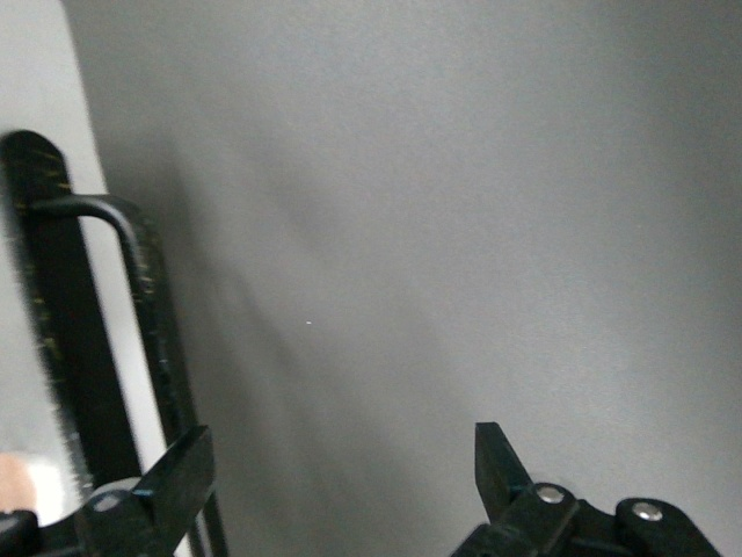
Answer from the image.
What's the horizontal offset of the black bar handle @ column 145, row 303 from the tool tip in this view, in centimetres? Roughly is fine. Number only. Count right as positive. -7
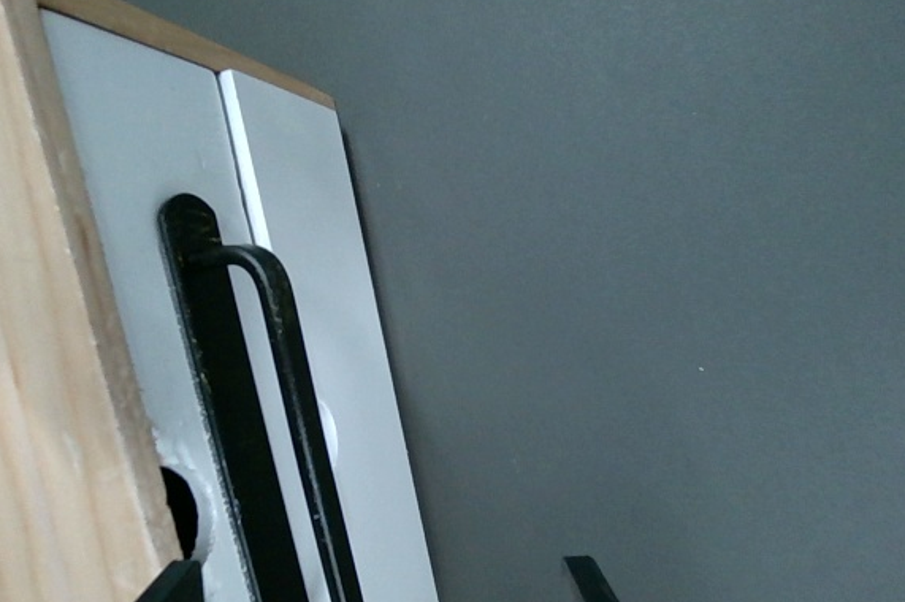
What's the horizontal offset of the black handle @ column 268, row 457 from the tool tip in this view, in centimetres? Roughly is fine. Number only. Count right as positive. -5
